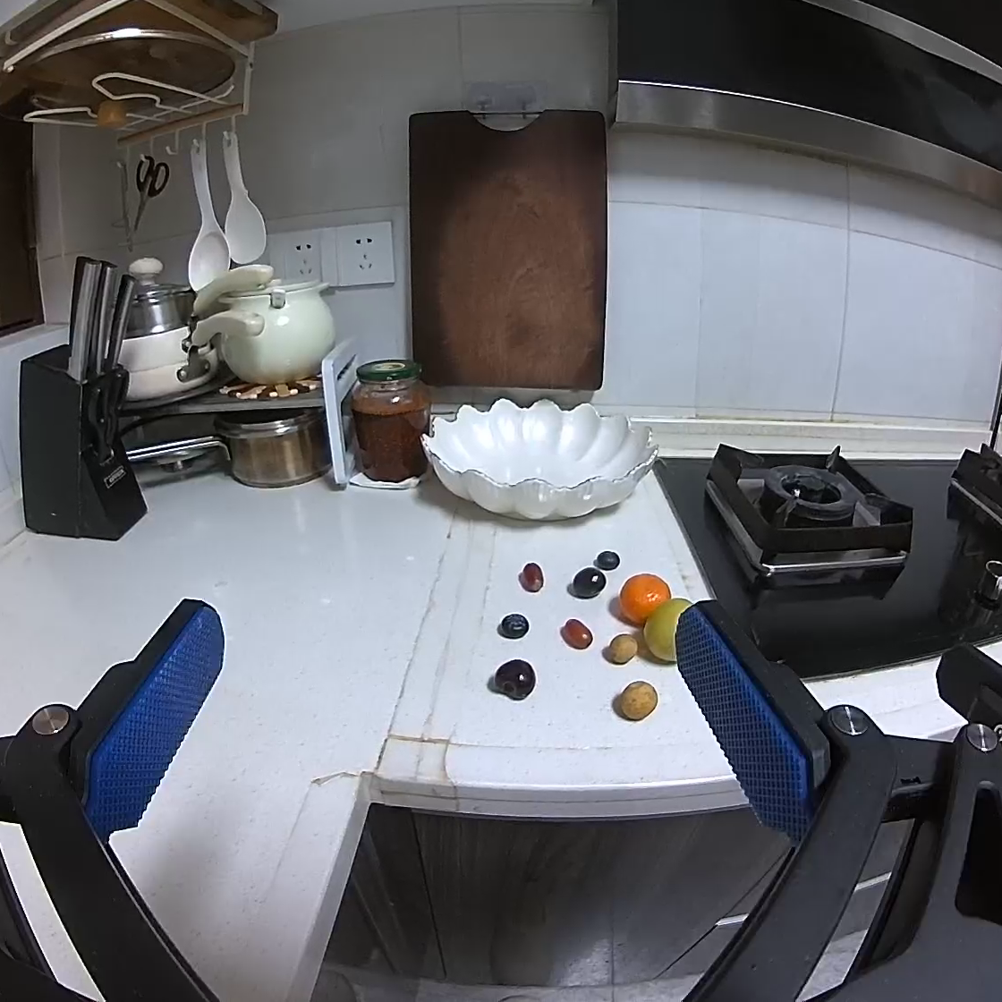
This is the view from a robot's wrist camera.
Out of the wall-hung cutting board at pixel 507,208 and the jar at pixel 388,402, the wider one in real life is the wall-hung cutting board.
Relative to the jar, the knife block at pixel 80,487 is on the left in the image.
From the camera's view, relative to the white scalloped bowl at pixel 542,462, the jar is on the left.
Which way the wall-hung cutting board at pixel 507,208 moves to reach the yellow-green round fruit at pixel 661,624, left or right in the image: right.
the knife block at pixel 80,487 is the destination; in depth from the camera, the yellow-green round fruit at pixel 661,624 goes farther
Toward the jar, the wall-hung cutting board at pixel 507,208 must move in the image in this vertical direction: down.
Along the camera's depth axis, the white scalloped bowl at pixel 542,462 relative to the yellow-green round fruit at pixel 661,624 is farther.
